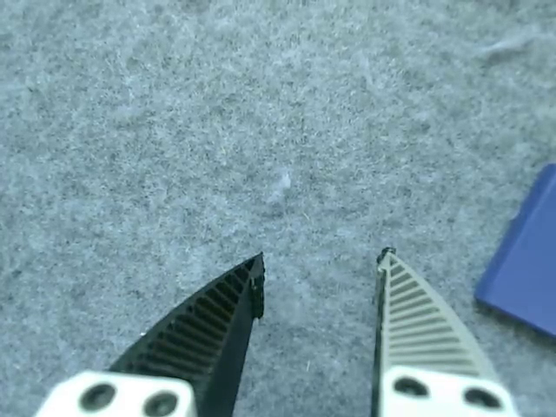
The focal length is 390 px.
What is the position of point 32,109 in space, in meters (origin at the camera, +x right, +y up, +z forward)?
(-0.096, 0.039, 0.154)

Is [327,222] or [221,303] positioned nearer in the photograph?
[221,303]

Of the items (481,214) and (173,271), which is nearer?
(481,214)

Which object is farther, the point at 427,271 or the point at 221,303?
the point at 427,271

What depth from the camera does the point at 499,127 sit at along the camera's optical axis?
4.87 inches

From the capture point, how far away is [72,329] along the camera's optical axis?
15.7 cm

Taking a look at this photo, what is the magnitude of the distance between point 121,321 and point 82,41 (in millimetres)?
107

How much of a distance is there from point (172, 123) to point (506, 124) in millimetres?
112

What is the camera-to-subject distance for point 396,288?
0.11 meters

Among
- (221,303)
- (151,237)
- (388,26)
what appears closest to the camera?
(221,303)

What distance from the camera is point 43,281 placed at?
6.24 inches

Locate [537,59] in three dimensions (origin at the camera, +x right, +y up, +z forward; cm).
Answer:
(8.0, 4.6, 12.0)

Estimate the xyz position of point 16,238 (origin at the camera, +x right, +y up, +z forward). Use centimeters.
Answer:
(-10.6, -1.2, 16.0)

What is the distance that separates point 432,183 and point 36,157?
0.488 ft

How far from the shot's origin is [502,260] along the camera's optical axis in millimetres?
122

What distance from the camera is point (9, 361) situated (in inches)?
6.44

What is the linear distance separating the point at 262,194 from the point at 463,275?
72 millimetres

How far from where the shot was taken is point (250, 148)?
139mm

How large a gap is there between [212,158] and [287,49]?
46 millimetres

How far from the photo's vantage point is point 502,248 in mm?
125

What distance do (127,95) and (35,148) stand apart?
0.146 ft

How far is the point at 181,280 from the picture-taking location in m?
0.15

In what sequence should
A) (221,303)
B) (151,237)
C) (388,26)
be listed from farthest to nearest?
(151,237)
(388,26)
(221,303)
